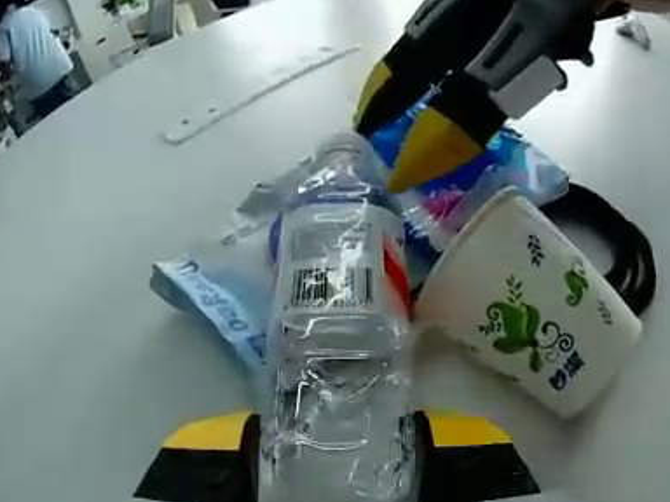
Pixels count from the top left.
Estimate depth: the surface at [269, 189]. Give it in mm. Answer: 244mm
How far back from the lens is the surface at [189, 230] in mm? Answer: 253mm
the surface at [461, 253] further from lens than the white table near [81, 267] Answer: no
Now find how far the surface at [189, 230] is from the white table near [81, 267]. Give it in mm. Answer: 104mm
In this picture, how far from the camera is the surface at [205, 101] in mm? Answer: 411mm
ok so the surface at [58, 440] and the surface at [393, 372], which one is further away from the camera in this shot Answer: the surface at [58, 440]
